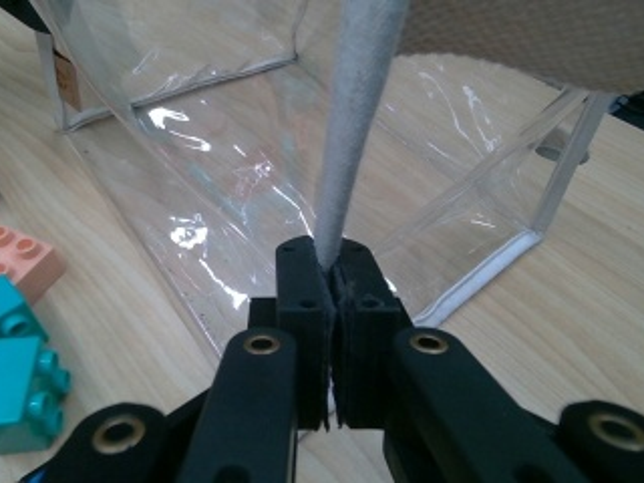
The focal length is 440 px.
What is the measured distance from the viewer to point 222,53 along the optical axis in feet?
1.211

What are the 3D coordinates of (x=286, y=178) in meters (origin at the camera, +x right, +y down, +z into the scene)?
(-0.023, -0.040, 0.278)

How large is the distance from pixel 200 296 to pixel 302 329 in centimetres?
14.5

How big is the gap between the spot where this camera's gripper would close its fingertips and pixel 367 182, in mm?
182

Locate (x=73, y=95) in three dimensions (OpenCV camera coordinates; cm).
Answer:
(-15.7, -9.2, 26.2)

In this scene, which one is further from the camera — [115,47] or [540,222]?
[115,47]

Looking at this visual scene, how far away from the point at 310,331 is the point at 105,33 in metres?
0.393

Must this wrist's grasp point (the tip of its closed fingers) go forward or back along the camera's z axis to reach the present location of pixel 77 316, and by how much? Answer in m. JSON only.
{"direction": "forward", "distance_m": 0.079}

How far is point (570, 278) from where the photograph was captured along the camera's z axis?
0.852ft

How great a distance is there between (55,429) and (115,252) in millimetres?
92

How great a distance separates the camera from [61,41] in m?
0.216

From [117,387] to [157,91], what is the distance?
228 mm

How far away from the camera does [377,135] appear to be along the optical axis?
1.064ft

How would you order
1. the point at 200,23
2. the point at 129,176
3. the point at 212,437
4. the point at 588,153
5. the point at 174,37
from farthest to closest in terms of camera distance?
1. the point at 200,23
2. the point at 174,37
3. the point at 588,153
4. the point at 129,176
5. the point at 212,437

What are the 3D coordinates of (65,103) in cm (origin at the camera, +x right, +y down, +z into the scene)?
(-16.4, -8.8, 26.5)

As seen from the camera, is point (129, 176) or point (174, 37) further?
point (174, 37)

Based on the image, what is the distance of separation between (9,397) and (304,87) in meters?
0.294

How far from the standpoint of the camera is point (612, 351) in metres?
0.232

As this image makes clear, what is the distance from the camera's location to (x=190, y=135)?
291 millimetres

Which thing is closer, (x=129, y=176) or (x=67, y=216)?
(x=67, y=216)

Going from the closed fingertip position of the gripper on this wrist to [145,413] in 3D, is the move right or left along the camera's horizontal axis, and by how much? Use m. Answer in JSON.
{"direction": "left", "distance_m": 0.022}

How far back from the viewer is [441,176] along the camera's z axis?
0.996ft

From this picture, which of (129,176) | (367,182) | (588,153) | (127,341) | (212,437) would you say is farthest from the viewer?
(588,153)

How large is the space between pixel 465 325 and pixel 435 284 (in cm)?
2.5

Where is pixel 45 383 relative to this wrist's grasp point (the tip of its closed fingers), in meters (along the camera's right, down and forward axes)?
(-0.100, 0.046, 0.039)

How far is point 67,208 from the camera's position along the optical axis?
23.2 centimetres

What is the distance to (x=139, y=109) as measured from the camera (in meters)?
0.303
